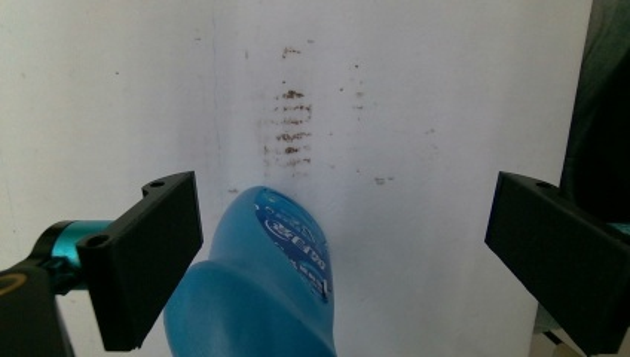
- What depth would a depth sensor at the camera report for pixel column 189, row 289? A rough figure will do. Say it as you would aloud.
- twelve centimetres
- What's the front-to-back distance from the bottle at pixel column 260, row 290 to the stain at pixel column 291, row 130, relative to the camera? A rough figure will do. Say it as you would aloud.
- fourteen centimetres
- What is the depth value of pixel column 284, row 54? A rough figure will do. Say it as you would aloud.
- twenty-five centimetres
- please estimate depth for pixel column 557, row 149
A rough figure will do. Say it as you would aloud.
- twenty-eight centimetres
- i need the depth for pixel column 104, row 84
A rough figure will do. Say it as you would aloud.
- twenty-five centimetres
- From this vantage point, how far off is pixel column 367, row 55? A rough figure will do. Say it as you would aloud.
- twenty-six centimetres
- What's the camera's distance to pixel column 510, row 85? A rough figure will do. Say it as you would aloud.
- twenty-six centimetres
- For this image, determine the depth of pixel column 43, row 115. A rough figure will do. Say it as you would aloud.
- twenty-six centimetres
